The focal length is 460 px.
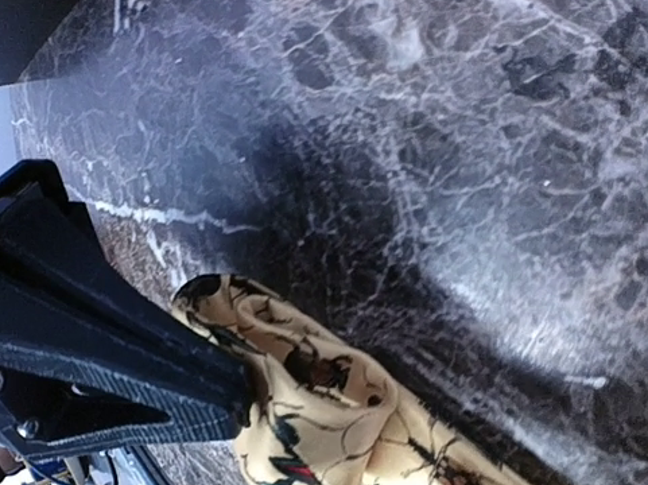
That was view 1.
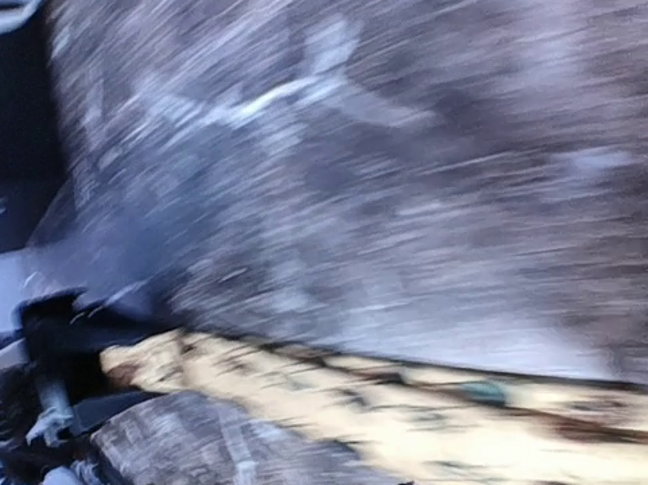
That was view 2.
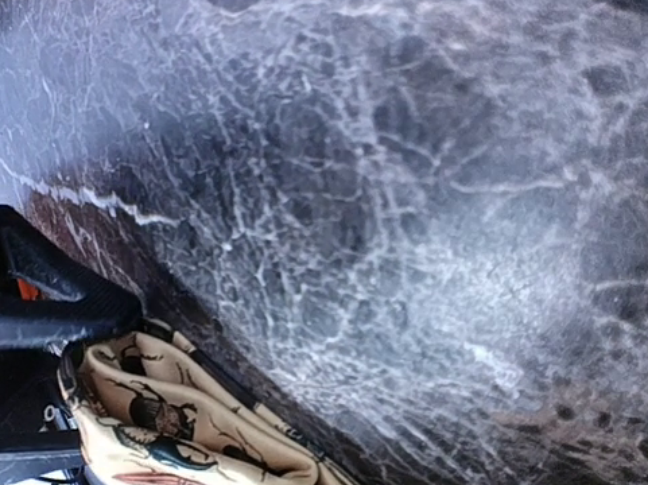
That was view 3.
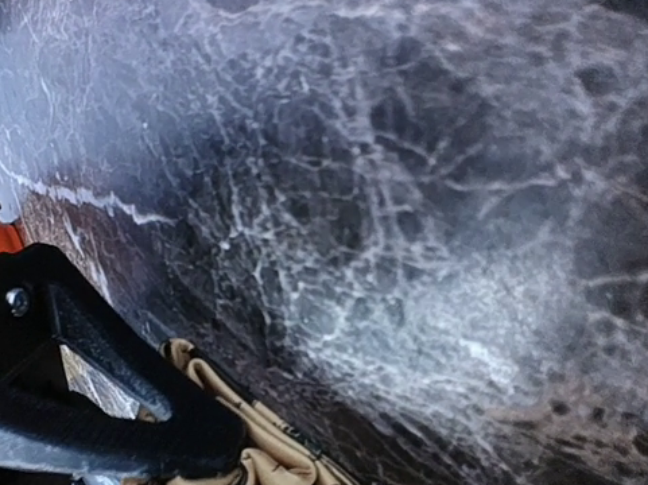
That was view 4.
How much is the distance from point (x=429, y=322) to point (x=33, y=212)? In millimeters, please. 216
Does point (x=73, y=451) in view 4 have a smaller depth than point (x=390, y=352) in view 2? Yep
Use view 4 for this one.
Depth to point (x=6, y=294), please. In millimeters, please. 92
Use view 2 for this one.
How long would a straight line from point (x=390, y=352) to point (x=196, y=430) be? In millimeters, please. 183
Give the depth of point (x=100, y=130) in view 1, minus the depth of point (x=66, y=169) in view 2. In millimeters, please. -149
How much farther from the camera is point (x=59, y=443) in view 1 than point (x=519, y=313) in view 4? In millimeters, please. 55
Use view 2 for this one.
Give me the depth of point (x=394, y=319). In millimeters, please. 160
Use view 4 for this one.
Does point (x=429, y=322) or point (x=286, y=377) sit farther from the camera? point (x=286, y=377)
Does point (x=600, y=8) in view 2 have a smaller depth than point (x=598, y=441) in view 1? Nope
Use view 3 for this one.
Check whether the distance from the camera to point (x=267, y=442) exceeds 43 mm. Yep
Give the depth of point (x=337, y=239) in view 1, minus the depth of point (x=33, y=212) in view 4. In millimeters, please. -85
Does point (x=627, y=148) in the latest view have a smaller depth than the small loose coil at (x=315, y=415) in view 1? Yep
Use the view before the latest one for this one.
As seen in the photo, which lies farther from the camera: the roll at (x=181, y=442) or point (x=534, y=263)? roll at (x=181, y=442)
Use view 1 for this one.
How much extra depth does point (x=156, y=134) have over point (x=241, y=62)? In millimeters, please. 50
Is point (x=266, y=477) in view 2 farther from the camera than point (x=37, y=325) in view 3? Yep
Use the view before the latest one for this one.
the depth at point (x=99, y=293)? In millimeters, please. 114
